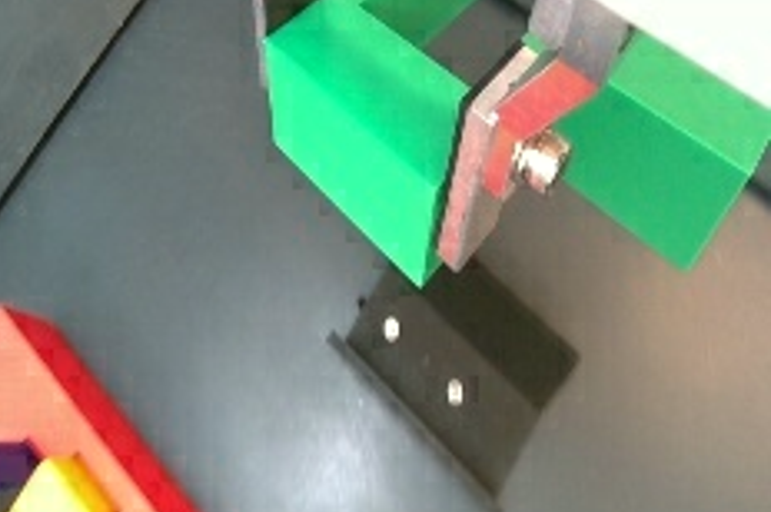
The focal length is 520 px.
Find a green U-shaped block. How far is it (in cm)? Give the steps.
Position in the image: (360, 104)
Endpoints: (266, 47), (459, 81)
Span in the image = sqrt((459 - 266)^2 + (81 - 47)^2) = 196 px
Actual span ≈ 5.7 cm
Depth = focal length * actual span / span in the image = 520 * 5.7 / 196 = 15.1 cm
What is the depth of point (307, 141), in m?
0.163
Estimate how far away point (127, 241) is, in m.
0.397
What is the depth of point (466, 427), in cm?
32.8
